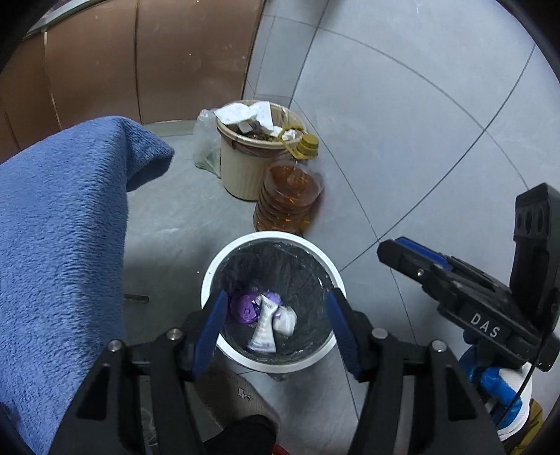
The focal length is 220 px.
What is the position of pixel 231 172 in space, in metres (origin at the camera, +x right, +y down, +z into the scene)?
(-0.142, -0.200, 0.648)

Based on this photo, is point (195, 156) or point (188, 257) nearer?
point (188, 257)

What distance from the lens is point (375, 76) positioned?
1.034ft

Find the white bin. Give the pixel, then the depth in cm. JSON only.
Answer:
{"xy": [210, 276], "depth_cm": 32.5}

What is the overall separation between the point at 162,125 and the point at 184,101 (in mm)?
151

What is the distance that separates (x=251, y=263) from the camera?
1.399ft

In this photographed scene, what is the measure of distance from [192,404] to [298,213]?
575 mm

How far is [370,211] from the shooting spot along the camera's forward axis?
41.3 cm

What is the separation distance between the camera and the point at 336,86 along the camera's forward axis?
1.423 ft

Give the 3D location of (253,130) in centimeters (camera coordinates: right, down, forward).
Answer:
(-7.2, -32.5, 60.3)

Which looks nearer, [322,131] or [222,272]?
[222,272]

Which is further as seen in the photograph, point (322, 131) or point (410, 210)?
point (322, 131)

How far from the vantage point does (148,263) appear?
55.5 centimetres

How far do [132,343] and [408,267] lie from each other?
0.624 meters

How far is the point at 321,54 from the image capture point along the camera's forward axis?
1.490 feet

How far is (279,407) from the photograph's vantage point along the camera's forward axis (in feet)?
1.453

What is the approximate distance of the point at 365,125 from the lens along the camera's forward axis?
382 millimetres

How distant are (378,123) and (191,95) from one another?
29.14 inches
